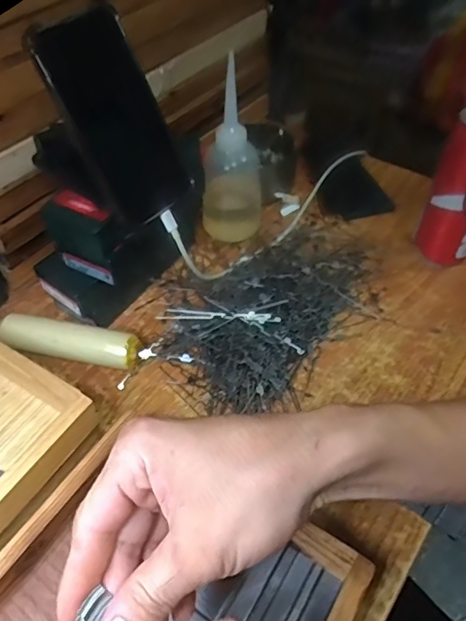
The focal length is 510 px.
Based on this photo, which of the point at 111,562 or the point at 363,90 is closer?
the point at 111,562

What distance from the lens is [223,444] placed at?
0.742 feet

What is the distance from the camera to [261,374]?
0.43 m

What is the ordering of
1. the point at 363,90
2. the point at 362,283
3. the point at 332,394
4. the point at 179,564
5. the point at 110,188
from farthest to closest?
the point at 363,90 → the point at 362,283 → the point at 332,394 → the point at 110,188 → the point at 179,564

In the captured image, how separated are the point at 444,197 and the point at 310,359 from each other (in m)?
0.20

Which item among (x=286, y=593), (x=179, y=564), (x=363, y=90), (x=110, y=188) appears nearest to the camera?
(x=179, y=564)

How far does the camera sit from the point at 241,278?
512mm

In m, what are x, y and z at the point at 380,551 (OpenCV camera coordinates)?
(0.100, 0.164, 0.351)

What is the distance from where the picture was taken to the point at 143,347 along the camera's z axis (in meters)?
0.46

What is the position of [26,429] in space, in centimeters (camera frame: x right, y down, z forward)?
(-15.2, 8.7, 37.7)

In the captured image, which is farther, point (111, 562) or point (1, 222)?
point (1, 222)

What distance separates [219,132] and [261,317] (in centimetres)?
18.0

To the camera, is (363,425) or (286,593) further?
(286,593)

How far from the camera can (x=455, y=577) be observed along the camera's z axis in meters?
1.02

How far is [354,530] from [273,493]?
6.83 inches

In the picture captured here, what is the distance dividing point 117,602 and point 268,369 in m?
0.24

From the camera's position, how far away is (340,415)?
237mm

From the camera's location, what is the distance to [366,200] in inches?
23.18

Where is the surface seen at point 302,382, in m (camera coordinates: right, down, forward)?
(0.059, 0.061, 0.436)

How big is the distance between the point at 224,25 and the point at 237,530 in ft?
1.85

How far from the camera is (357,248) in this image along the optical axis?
549 millimetres

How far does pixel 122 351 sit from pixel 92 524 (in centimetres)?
20.9

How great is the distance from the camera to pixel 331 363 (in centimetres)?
45.1
